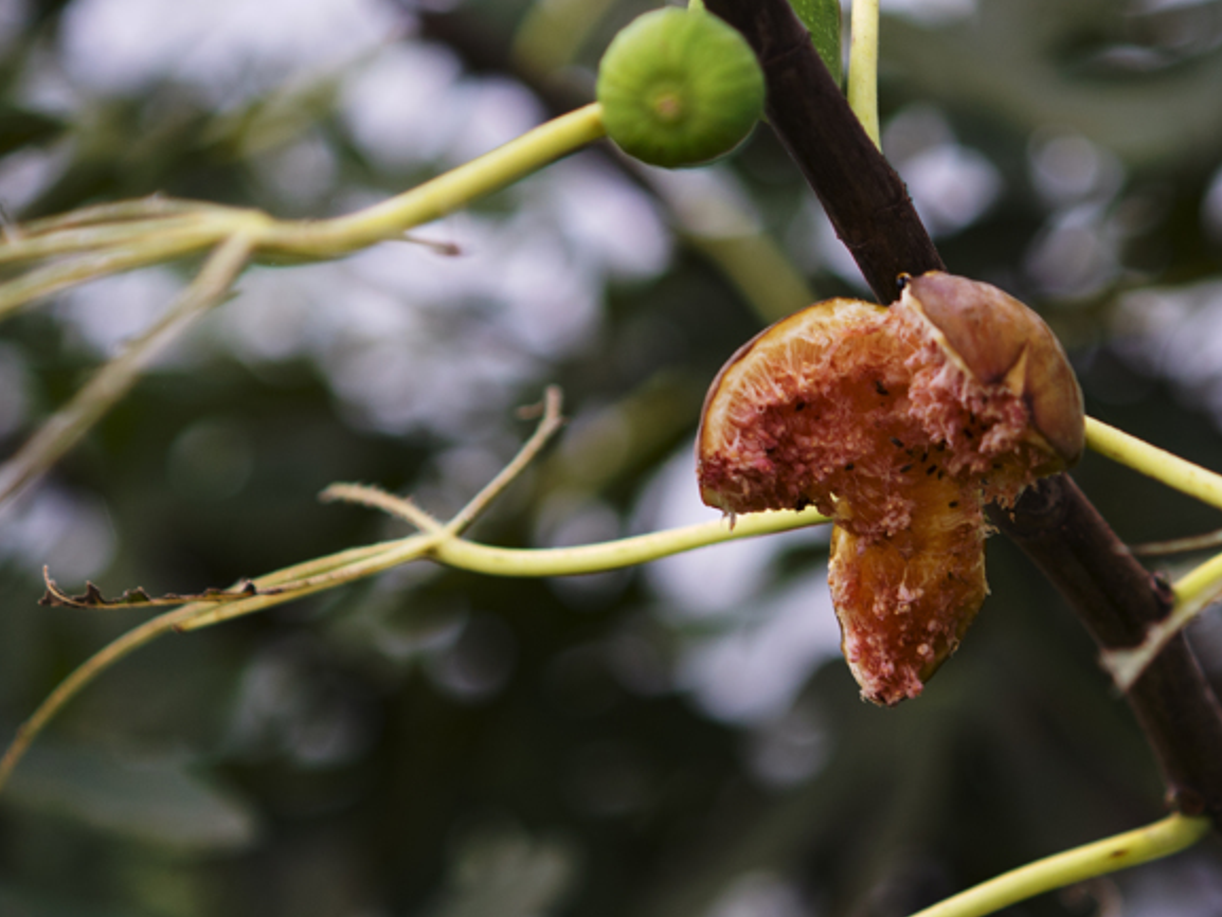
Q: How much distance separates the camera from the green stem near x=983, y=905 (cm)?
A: 27.0
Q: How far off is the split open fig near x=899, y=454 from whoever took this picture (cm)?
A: 23.4
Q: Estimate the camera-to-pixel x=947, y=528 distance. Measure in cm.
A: 23.4
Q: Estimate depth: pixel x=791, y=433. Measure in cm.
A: 23.6
